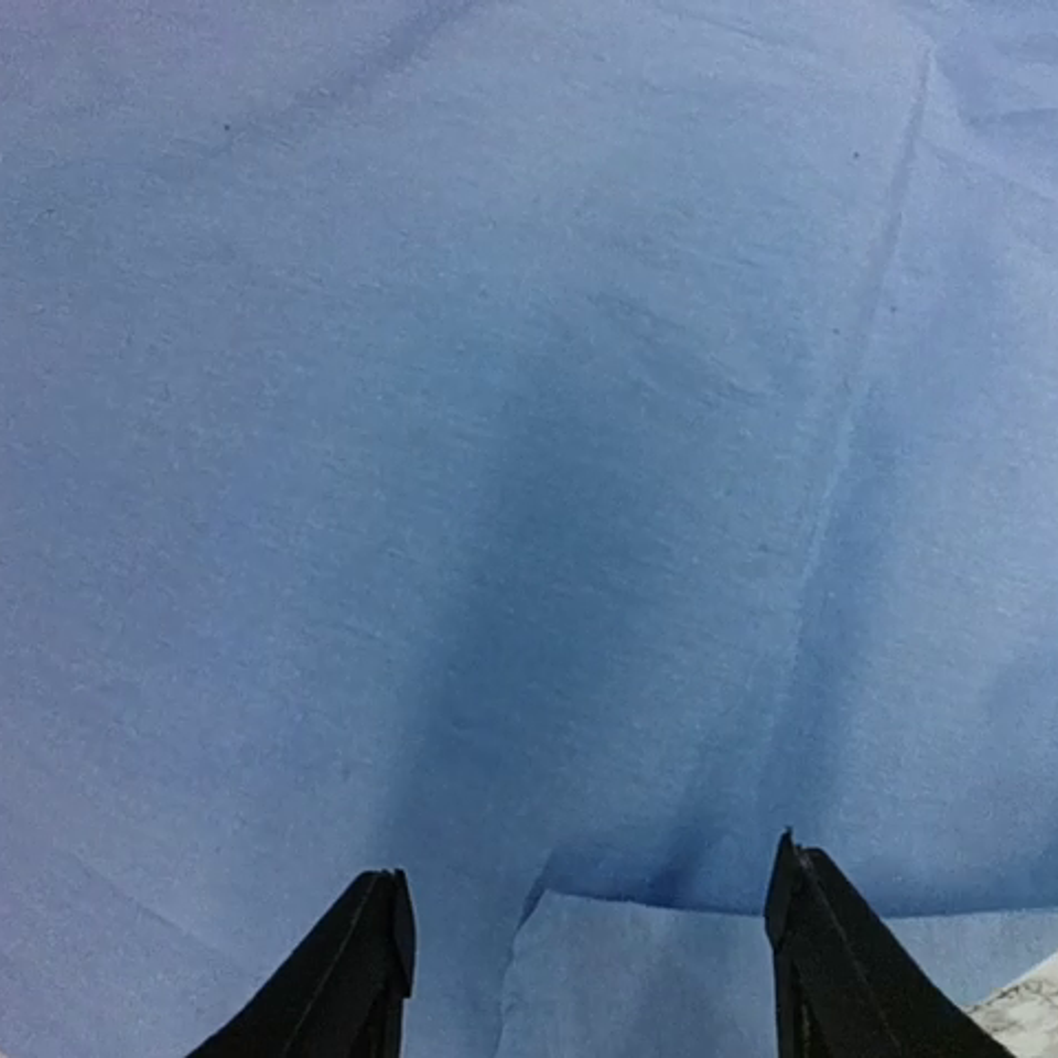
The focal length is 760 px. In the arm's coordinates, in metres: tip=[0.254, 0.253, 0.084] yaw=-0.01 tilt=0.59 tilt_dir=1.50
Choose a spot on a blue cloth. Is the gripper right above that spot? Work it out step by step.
Blue cloth: at (527, 452)
Where the gripper would land: (560, 799)
Gap right in the image ≈ -0.006 m
Gap up in the image ≈ 0.076 m
Image right, in the arm's axes = (cos(yaw), sin(yaw)) = (cos(-0.01), sin(-0.01)) = (1.000, -0.010)
Image up, in the arm's axes = (-sin(yaw), cos(yaw)) = (0.010, 1.000)
Move = gap right * image right + gap up * image up = -0.006 * (1.000, -0.010) + 0.076 * (0.010, 1.000) = (-0.005, 0.076) m
Target = tip + move = (0.254, 0.253) + (-0.005, 0.076) = (0.249, 0.329) m
Distance to move = sqrt((-0.005)^2 + 0.076^2) = 0.076 m
Lined up (within 0.02 m)? 0.076 >= 0.02, so no
